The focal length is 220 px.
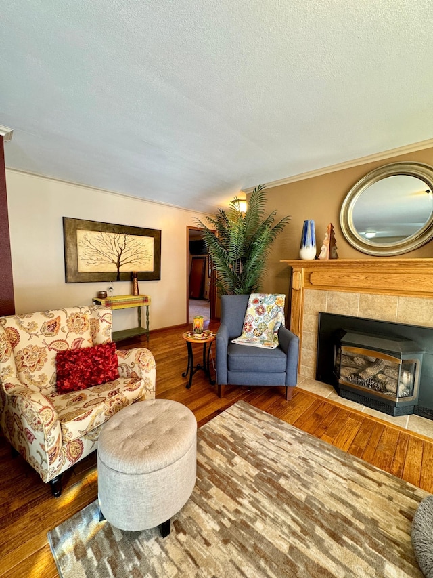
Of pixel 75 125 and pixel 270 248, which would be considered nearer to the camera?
pixel 75 125

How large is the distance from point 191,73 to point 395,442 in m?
2.93

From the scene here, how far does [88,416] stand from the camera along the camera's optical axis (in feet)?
4.26

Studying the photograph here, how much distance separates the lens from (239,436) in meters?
1.71

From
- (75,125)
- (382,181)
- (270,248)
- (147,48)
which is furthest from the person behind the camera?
(270,248)

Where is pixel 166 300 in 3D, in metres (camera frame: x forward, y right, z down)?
(4.44, -1.01, 0.23)

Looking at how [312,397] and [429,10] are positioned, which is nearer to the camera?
[429,10]

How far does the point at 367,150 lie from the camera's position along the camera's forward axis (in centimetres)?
217

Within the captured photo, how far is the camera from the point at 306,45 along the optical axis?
3.78 ft

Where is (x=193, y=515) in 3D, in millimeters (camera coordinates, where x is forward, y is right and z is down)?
(1158, -119, 1185)

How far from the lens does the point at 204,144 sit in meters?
2.09

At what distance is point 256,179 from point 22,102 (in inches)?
94.3

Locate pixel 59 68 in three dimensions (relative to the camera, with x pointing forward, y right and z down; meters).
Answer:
(1.32, -0.93, -1.31)

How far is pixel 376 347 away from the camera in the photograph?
2045 millimetres

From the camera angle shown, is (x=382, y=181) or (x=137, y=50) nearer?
(x=137, y=50)

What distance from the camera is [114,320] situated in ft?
12.1

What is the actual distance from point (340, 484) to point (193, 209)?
4.40 metres

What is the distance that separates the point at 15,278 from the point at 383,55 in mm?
4005

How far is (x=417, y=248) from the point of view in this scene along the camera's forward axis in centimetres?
208

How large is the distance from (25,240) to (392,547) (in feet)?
13.8

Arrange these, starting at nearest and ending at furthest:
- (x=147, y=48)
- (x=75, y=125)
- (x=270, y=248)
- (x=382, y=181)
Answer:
(x=147, y=48)
(x=75, y=125)
(x=382, y=181)
(x=270, y=248)

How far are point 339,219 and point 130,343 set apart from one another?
353 cm

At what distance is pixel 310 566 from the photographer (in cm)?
97
